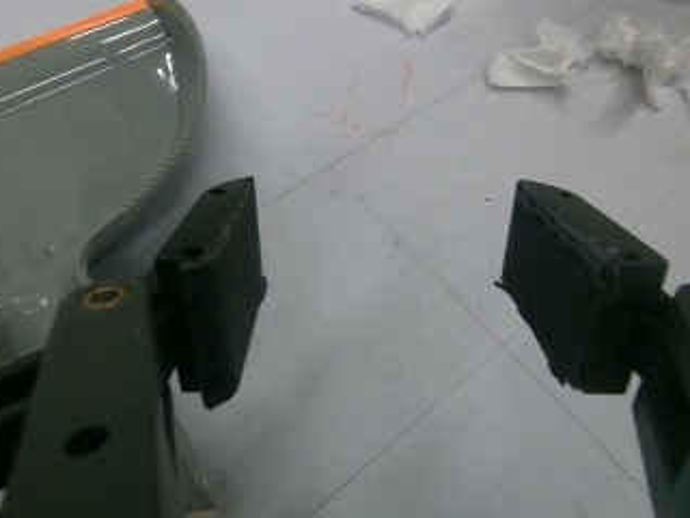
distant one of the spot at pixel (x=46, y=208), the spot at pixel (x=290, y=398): the spot at pixel (x=46, y=208)
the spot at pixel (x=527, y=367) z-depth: 5.8 in
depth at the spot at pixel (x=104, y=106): 7.9 in
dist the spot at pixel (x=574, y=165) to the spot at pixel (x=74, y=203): 7.7 in
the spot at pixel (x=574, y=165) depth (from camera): 7.3 in
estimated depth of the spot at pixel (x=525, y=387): 5.6 in
